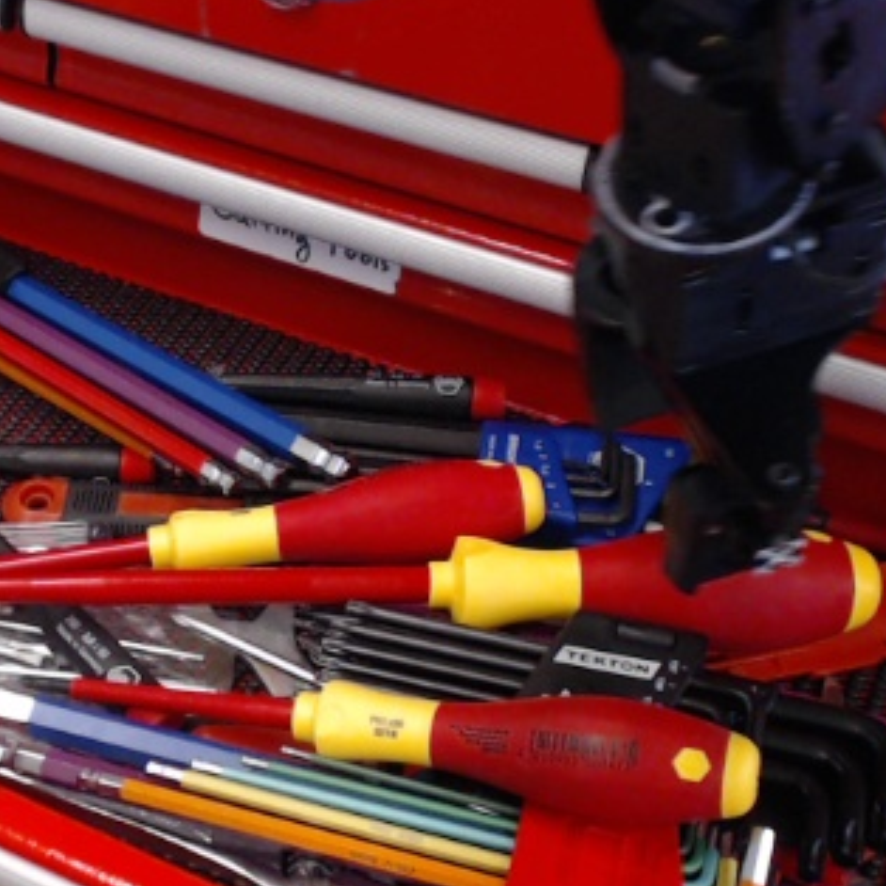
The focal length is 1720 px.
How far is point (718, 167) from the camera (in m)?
0.306
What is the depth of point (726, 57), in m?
0.296
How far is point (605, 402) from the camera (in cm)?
42.8
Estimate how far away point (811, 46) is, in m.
0.274
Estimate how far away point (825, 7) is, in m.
0.269
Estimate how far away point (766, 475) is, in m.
0.344
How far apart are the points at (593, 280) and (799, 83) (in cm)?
11.6
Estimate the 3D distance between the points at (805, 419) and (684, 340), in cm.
3.0
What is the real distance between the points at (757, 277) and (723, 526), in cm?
5.6
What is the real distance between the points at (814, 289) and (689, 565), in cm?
6.8
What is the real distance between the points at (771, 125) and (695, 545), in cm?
10.1
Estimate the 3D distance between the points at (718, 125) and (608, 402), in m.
0.136
